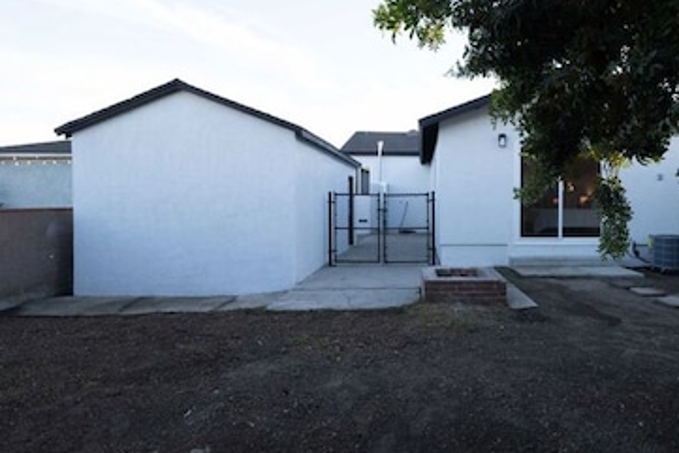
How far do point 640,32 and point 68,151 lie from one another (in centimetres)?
2109

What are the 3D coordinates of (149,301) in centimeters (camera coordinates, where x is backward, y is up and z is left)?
(-958, -137, 337)

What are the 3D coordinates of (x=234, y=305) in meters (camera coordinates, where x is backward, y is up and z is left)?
(-8.72, -1.35, 1.71)

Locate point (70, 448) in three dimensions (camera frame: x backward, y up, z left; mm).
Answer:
(-3925, -1612, 1901)

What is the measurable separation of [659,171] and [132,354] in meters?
11.8

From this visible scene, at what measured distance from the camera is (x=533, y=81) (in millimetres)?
3676

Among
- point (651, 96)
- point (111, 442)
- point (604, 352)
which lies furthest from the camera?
point (604, 352)

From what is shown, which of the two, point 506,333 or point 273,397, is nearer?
point 273,397

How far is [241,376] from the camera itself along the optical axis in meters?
5.11

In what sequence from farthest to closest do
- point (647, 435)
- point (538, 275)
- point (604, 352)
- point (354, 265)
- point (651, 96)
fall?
point (354, 265)
point (538, 275)
point (604, 352)
point (647, 435)
point (651, 96)

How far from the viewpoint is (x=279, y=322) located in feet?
24.0

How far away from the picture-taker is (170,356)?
19.7 ft

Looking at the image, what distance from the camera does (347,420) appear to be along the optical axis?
3.97 metres

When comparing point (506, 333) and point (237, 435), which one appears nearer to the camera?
point (237, 435)

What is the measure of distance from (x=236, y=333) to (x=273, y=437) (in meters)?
3.16

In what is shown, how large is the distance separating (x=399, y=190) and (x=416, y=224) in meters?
2.99

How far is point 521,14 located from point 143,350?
5641 millimetres

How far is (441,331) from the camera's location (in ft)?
20.3

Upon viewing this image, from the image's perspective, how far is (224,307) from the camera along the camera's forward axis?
8.62m

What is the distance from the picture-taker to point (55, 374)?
5.64 meters

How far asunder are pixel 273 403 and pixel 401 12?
3.39 m

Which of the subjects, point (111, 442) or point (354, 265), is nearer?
point (111, 442)

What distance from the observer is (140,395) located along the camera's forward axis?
4.84 m
